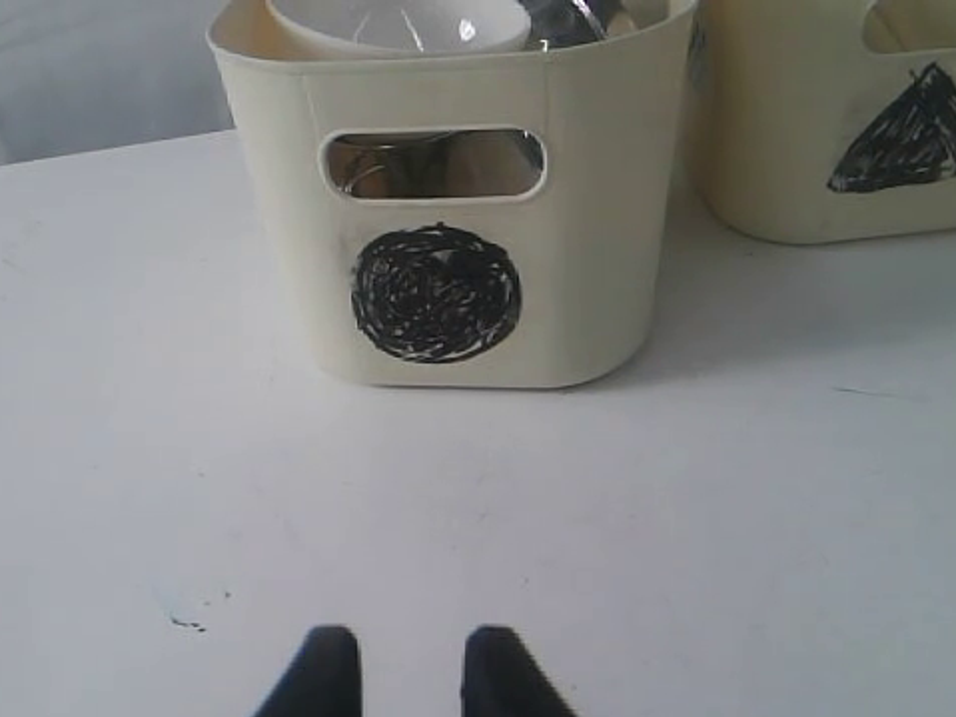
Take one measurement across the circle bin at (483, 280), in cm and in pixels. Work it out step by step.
Actual span ≈ 16.0 cm
Opposite edges: (256, 193), (667, 193)
Span in the image = 667 − 256 = 411 px
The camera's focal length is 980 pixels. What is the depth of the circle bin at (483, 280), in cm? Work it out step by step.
Distance from the camera = focal length × actual span ÷ span in the image = 980 × 16.0 ÷ 411 = 38.2 cm
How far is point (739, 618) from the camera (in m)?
0.33
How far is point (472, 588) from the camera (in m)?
0.35
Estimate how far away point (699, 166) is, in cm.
52.3
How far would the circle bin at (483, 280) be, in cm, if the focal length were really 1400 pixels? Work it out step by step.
Distance from the camera = focal length × actual span ÷ span in the image = 1400 × 16.0 ÷ 411 = 54.5 cm
